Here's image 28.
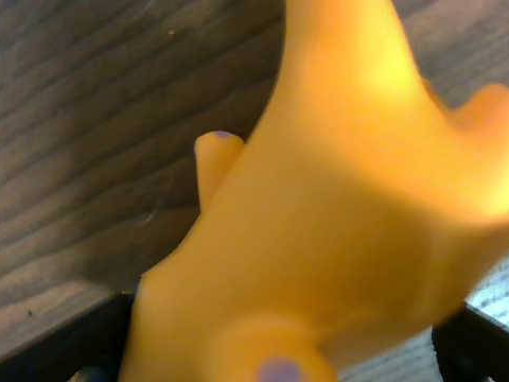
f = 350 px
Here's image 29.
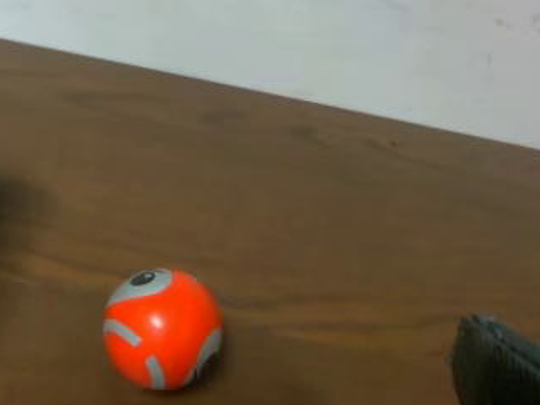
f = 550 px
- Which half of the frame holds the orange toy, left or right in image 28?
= right
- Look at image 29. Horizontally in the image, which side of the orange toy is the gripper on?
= right
